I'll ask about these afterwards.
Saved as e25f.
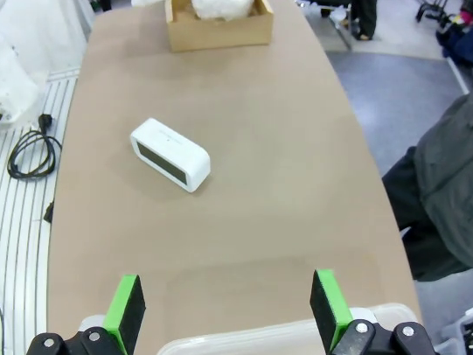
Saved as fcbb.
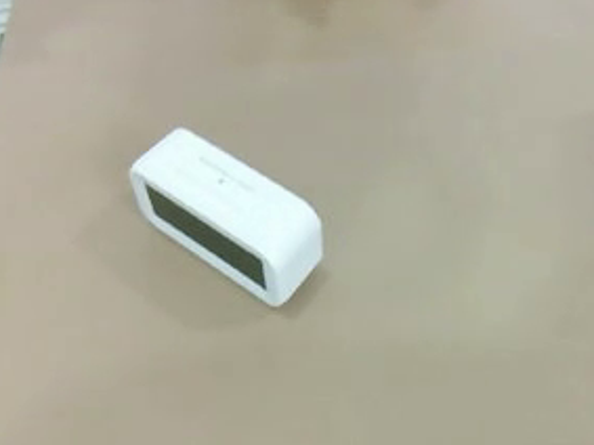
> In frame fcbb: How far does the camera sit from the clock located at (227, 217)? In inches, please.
19.0 inches
